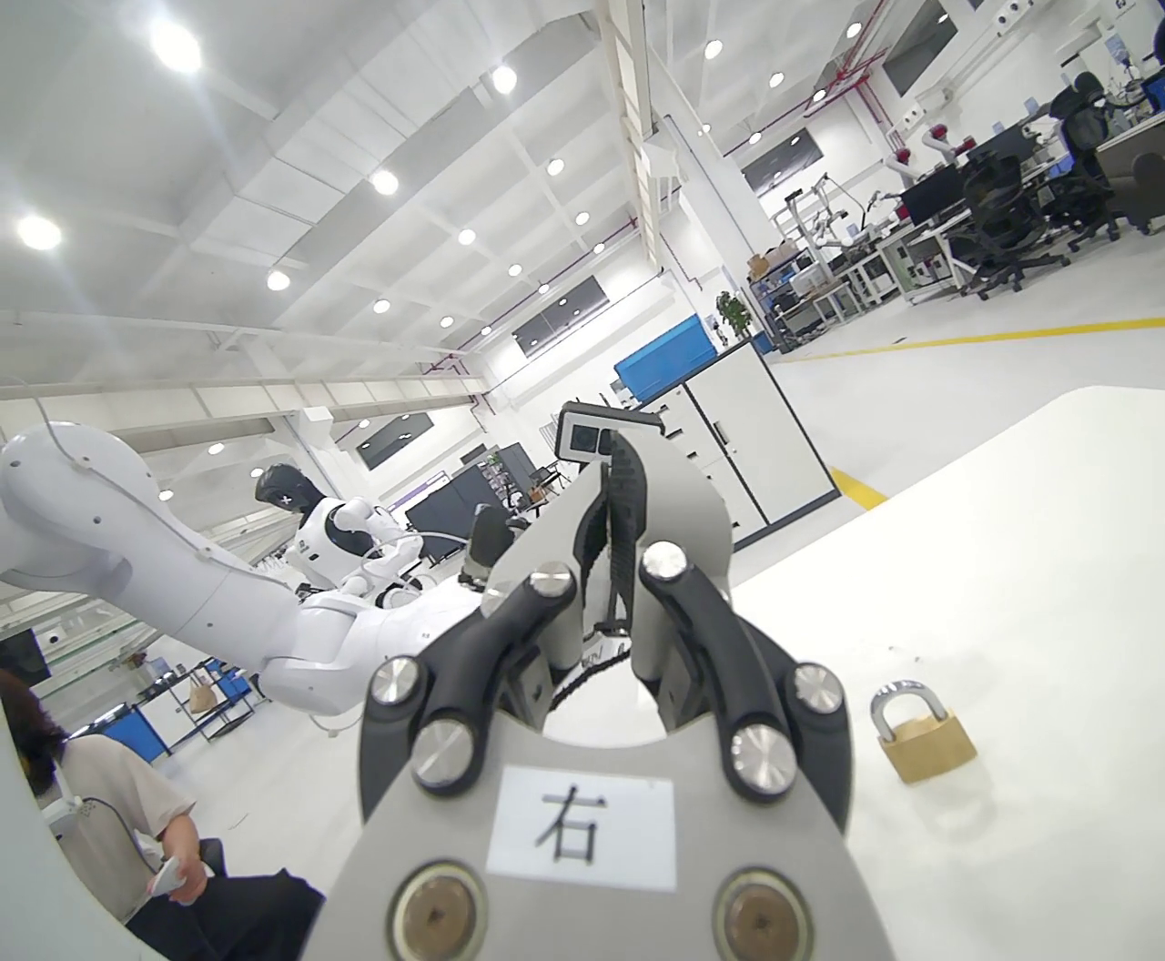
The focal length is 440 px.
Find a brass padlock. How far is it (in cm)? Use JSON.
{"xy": [928, 745], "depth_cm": 22.3}
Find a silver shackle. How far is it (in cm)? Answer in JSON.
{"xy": [896, 689], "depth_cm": 25.3}
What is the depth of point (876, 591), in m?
0.386
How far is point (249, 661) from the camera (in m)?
0.430
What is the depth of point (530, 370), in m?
6.363
